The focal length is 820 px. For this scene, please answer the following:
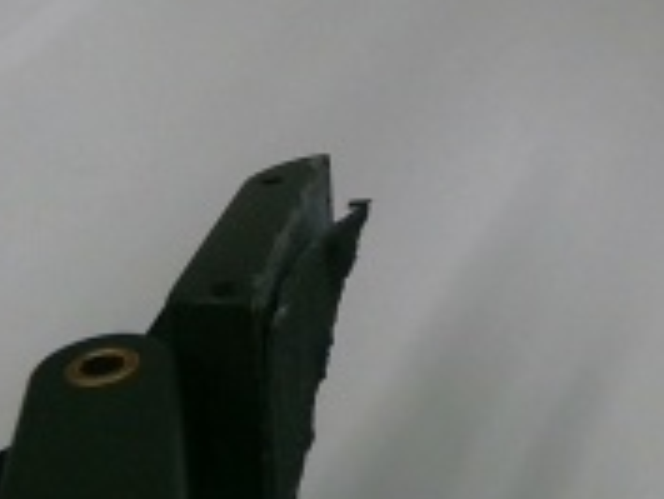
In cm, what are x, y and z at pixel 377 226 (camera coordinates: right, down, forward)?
(1.2, -0.6, 20.6)

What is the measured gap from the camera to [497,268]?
0.20 meters

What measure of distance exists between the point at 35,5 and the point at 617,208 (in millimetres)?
176

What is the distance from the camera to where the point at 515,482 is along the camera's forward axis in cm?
17.7

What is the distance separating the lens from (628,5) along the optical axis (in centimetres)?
23.6

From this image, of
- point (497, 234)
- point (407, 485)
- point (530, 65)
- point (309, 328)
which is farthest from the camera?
point (530, 65)

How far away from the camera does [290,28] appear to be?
23.8 cm

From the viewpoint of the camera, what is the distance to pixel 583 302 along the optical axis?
194 mm

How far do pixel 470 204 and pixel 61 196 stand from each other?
10.3 cm

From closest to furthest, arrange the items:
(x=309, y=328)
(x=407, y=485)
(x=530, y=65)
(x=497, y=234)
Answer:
(x=309, y=328), (x=407, y=485), (x=497, y=234), (x=530, y=65)

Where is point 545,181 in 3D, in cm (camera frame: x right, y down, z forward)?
(5.7, -1.8, 20.9)

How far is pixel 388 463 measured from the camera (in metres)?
0.18

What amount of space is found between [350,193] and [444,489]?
0.08 m

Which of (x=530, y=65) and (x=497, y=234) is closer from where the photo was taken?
(x=497, y=234)

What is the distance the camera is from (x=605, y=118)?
21.7 centimetres

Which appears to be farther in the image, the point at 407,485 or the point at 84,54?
the point at 84,54

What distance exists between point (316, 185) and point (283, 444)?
0.107 feet

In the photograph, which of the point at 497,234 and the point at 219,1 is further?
the point at 219,1

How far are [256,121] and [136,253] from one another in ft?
0.15

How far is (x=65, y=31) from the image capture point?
24.2 centimetres

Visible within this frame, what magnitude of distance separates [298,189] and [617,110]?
152 millimetres

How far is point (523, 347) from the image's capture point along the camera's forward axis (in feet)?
0.62

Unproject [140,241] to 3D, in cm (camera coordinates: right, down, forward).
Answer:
(-4.6, -0.2, 20.9)
